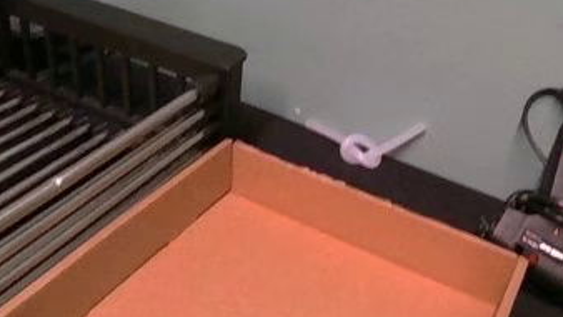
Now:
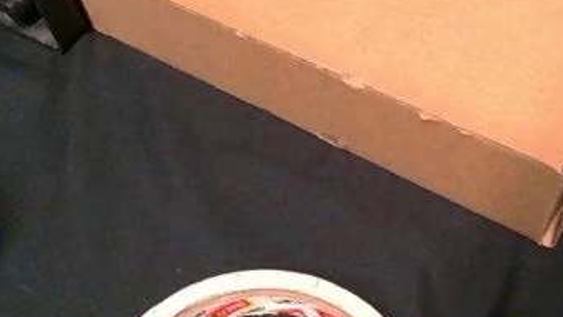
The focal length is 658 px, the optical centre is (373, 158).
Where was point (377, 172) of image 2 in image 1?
out of view
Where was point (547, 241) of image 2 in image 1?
out of view
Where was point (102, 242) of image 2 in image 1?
out of view
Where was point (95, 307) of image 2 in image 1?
out of view
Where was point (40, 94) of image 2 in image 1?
out of view
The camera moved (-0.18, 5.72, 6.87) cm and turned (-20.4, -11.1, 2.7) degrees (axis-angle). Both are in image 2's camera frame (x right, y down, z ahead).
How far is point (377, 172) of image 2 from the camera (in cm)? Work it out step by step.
Same point in image 1: out of view, so can't triangulate
Depth by eye ≈ 22.0 cm
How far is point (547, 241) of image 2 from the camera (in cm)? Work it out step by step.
Same point in image 1: out of view, so can't triangulate
Depth by eye ≈ 20.1 cm
